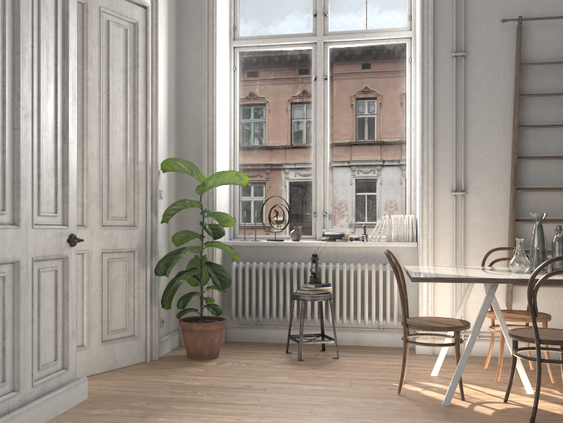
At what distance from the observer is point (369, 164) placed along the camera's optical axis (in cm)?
565

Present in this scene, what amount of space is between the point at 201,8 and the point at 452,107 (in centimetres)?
240

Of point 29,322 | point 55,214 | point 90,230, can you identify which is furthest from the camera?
point 90,230

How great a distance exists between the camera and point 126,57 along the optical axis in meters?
4.59

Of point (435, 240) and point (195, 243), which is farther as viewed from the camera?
point (195, 243)

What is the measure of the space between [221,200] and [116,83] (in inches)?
59.0

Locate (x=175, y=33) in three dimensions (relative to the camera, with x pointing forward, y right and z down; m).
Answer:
(5.41, -0.96, -1.60)

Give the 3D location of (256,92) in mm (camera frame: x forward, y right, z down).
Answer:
(5853, -243, -1166)

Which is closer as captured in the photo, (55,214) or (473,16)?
(55,214)

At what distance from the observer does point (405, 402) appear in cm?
359

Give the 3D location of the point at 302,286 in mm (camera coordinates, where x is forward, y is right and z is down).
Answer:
(4937, 179, 626)

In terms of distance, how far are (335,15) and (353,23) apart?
19cm

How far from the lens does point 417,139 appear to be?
5.36 metres

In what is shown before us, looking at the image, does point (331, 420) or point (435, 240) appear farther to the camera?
point (435, 240)

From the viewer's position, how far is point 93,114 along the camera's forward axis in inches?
169

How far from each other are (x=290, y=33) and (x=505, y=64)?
202 centimetres

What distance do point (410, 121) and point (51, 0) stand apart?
10.9 feet

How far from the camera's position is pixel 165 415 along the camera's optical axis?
3.31 meters

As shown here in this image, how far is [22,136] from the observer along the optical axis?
10.2 feet

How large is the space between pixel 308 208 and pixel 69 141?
2.69m

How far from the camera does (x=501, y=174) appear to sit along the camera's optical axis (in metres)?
4.97

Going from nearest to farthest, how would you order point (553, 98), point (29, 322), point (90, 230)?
point (29, 322) < point (90, 230) < point (553, 98)

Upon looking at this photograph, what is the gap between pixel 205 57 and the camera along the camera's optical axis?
5384mm
